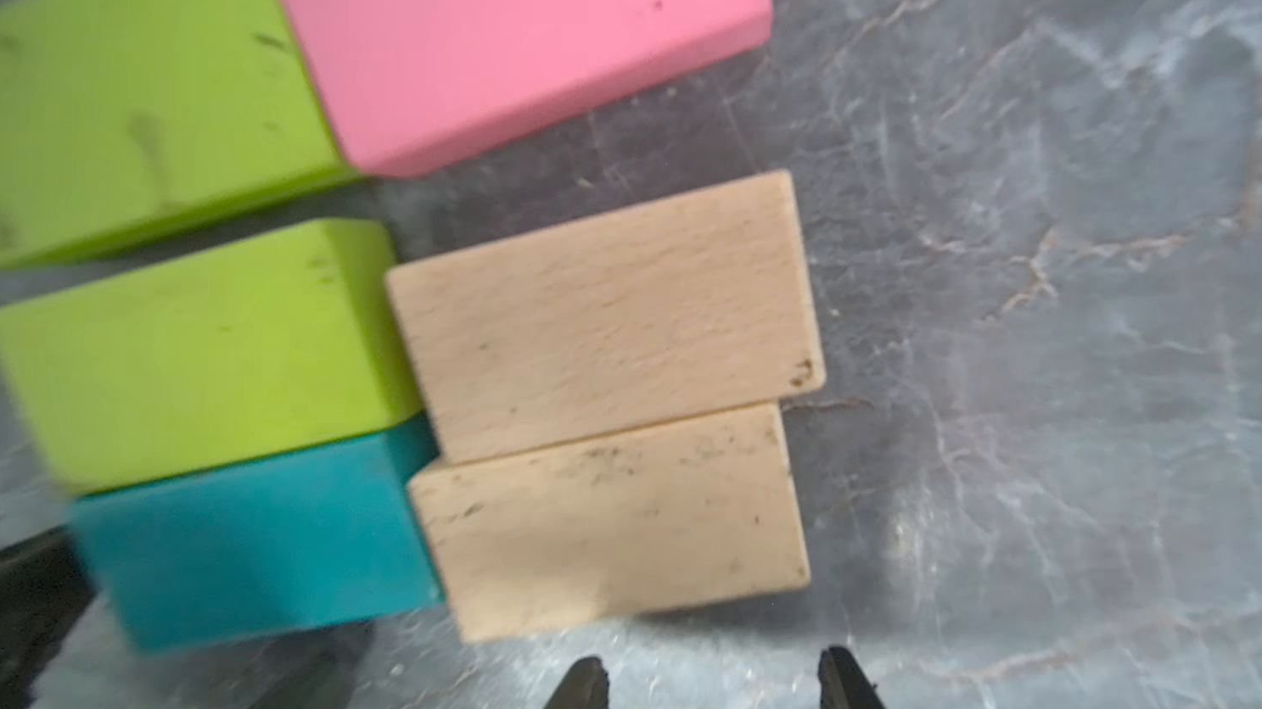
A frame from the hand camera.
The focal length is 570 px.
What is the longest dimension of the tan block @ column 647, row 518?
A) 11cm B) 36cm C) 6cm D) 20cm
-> C
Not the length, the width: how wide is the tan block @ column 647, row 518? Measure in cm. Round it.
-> 3cm
